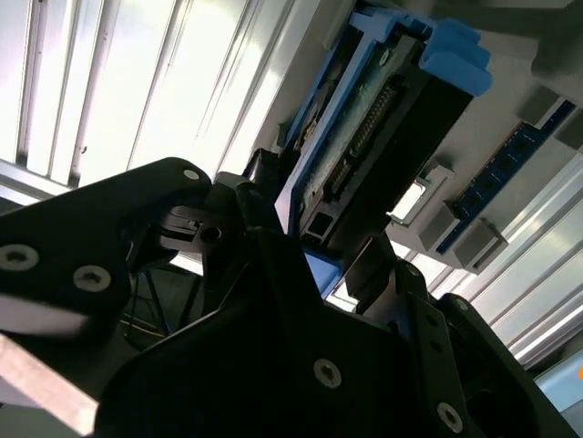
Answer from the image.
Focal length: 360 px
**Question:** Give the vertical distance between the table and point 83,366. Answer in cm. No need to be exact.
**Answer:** It's 22 centimeters up.

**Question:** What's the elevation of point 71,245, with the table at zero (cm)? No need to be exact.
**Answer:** It's 20 centimeters up.

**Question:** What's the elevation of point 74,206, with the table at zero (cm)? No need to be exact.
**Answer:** It's 19 centimeters up.

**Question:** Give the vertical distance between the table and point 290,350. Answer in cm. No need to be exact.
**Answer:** Its height is 21 centimeters.

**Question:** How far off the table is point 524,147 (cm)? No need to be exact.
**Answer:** It's 3 centimeters up.

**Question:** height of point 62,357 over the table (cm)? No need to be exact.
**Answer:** It's 22 centimeters up.

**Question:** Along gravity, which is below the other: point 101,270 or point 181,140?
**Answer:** It's point 181,140.

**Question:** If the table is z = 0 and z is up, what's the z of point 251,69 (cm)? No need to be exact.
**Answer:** Its height is 0 centimeters.

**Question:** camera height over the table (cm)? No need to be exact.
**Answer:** It's 26 centimeters up.

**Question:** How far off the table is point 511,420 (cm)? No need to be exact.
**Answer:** Its height is 21 centimeters.

